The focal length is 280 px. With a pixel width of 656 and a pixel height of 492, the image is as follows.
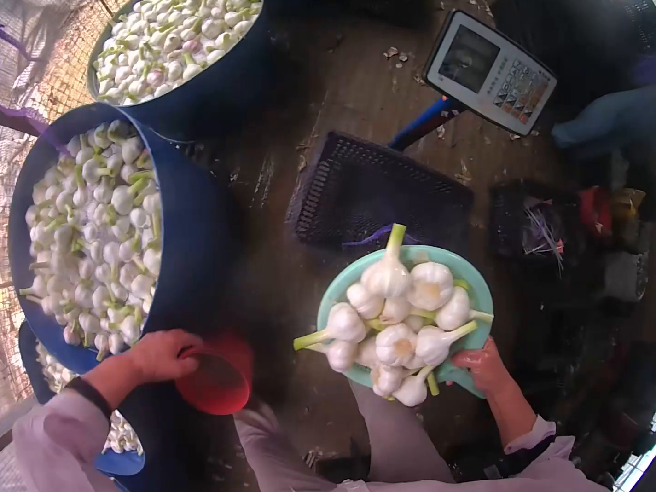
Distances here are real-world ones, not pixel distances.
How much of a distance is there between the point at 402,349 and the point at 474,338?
0.369 ft

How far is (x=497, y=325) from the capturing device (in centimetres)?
103.6

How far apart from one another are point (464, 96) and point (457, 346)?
0.400 metres

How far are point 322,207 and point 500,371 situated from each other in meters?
0.657

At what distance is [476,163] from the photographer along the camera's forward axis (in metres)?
1.020

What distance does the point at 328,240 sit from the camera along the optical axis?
83.2cm

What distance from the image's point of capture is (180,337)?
0.361m

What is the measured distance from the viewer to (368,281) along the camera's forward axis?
0.906 feet

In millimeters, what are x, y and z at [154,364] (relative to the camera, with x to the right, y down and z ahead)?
(-220, 153, 287)

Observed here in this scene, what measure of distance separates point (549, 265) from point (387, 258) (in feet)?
3.572

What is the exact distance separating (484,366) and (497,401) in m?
0.062

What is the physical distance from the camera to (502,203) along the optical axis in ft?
3.186

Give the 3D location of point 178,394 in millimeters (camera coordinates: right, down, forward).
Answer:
(-469, 472, 711)

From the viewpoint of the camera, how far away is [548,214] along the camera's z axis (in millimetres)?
925

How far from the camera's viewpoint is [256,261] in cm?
90.7

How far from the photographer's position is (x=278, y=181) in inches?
36.14

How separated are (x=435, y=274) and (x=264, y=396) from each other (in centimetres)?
83.0

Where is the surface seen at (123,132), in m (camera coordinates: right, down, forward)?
(-0.448, -0.246, 0.464)
